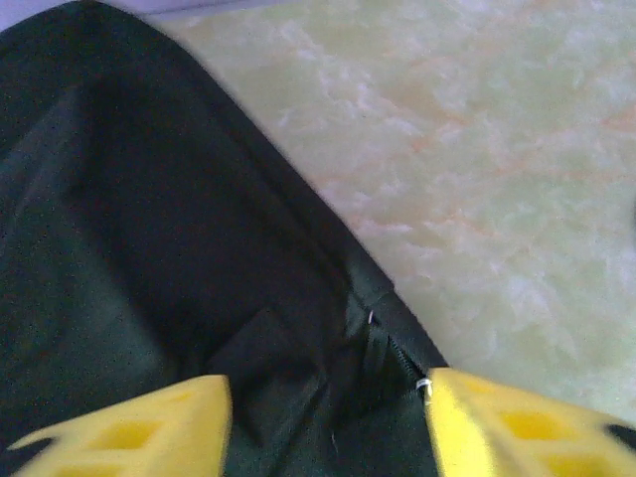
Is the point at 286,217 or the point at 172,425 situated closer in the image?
the point at 172,425

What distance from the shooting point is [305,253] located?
0.231 meters

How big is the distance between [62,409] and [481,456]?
0.706 feet

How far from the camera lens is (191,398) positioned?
78mm

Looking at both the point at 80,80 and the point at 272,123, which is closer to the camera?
the point at 80,80

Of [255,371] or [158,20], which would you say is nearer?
[255,371]

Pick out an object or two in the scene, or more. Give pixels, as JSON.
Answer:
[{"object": "zip", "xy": [424, 385]}]

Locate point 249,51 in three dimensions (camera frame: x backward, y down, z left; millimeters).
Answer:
(-311, -152, 57)

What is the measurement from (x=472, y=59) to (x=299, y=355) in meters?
0.266

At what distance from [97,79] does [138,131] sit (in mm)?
46

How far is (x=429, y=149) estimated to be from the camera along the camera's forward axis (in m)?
0.285

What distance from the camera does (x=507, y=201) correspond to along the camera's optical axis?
273mm

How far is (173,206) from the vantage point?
230 mm

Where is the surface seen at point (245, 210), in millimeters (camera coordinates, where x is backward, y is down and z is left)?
(-233, -17, 45)

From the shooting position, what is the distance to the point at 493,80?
303mm

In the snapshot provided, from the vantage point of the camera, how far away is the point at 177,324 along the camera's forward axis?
8.35 inches

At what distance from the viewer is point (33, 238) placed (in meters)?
0.221

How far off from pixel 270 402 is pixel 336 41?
0.274 metres
